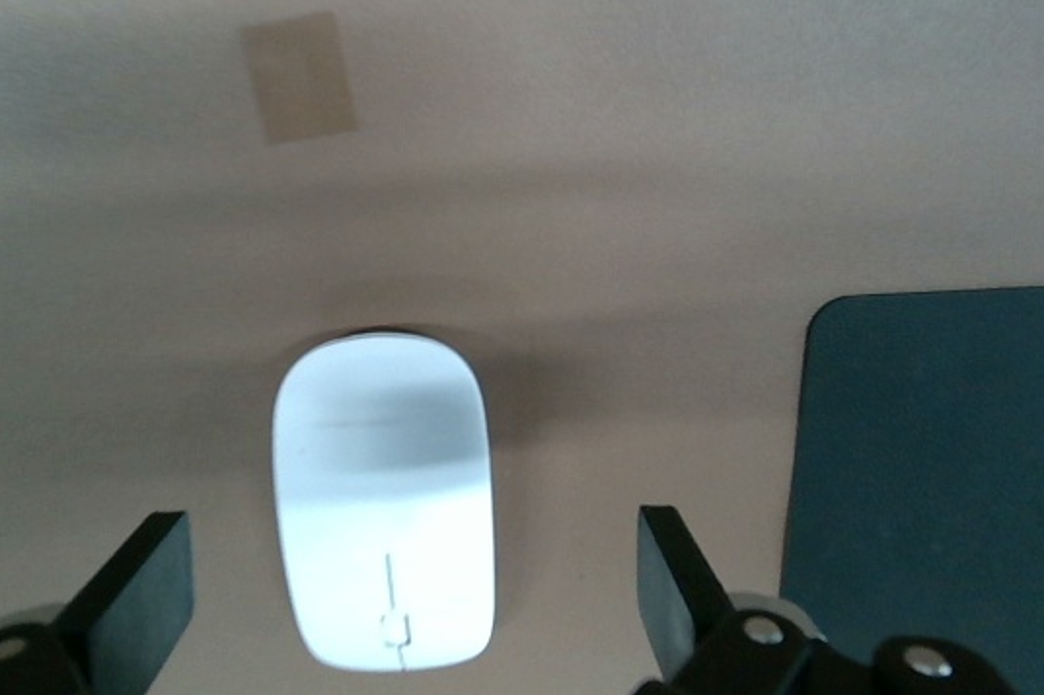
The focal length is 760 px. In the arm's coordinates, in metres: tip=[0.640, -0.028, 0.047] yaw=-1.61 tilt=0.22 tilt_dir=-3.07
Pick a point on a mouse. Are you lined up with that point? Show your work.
Mouse: pixel (384, 493)
Spot straight below the gripper: (423, 420)
Offset right in the picture ≈ -0.011 m
Offset up in the picture ≈ -0.020 m
Picture right, in the arm's axes = (cos(yaw), sin(yaw)) = (cos(-1.61), sin(-1.61)) = (-0.039, -0.999)
Picture up, in the arm's axes = (-sin(yaw), cos(yaw)) = (0.999, -0.039)
Move = offset right · picture right + offset up · picture up = -0.011 · (-0.039, -0.999) + (-0.020) · (0.999, -0.039) = (-0.020, 0.012) m
New position = tip + move = (0.640, -0.028) + (-0.020, 0.012) = (0.620, -0.016) m
Length of the move = √((-0.020)² + 0.012²) = 0.023 m
Lined up (within 0.02 m)? 0.023 ≥ 0.02, so no
